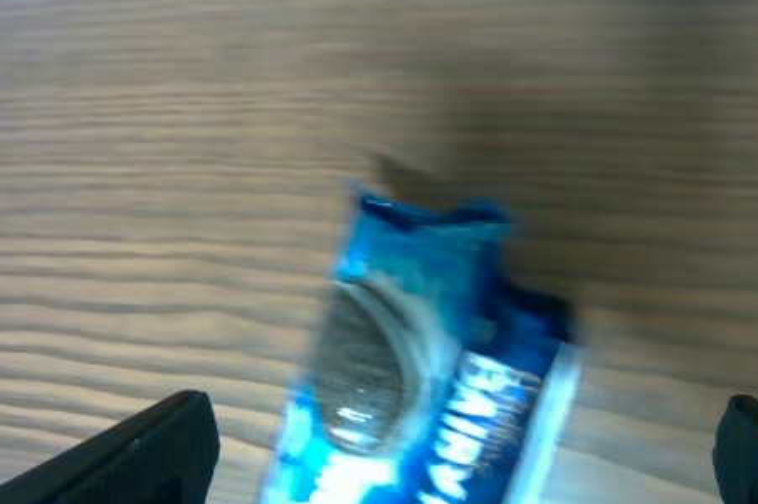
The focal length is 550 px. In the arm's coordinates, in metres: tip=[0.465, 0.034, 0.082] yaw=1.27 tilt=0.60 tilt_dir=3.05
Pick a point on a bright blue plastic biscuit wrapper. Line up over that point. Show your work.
Bright blue plastic biscuit wrapper: pixel (432, 395)
Where the gripper would land: (489, 377)
Offset right in the image ≈ -0.015 m
Offset up in the image ≈ -0.005 m
Image right, in the arm's axes = (cos(yaw), sin(yaw)) = (cos(1.27), sin(1.27)) = (0.296, 0.955)
Image up, in the arm's axes = (-sin(yaw), cos(yaw)) = (-0.955, 0.296)
Move = offset right × image right + offset up × image up = -0.015 × (0.296, 0.955) + (-0.005) × (-0.955, 0.296) = (0.000, -0.016) m
Target = tip + move = (0.465, 0.034) + (0.000, -0.016) = (0.465, 0.018) m
Length of the move = √(0.000² + (-0.016)²) = 0.016 m
Lined up before moving (within 0.02 m)? 0.016 < 0.02, so yes
